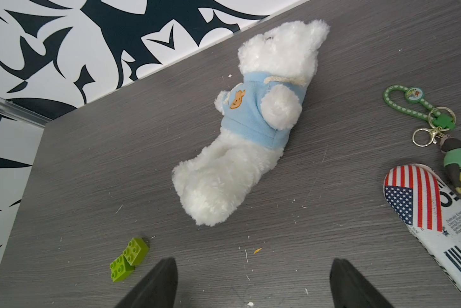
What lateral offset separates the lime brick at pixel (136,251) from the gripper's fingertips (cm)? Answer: My estimate is 21.8 cm left.
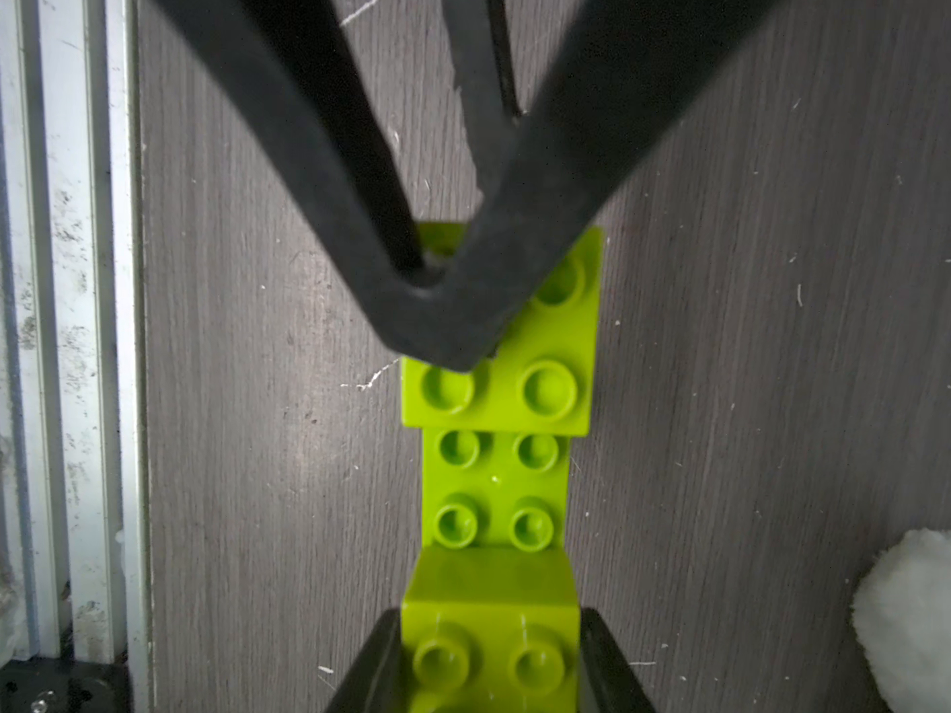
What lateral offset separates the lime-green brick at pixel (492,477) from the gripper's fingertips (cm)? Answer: My estimate is 0.2 cm left.
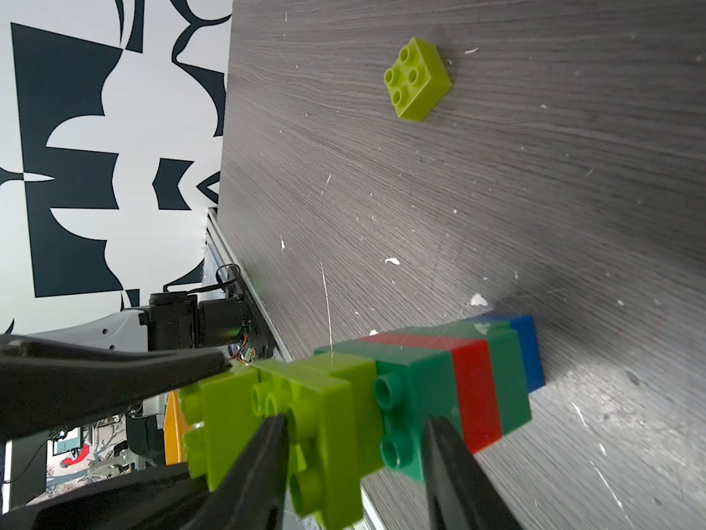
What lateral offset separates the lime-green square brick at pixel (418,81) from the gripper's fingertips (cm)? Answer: My estimate is 3.1 cm right.
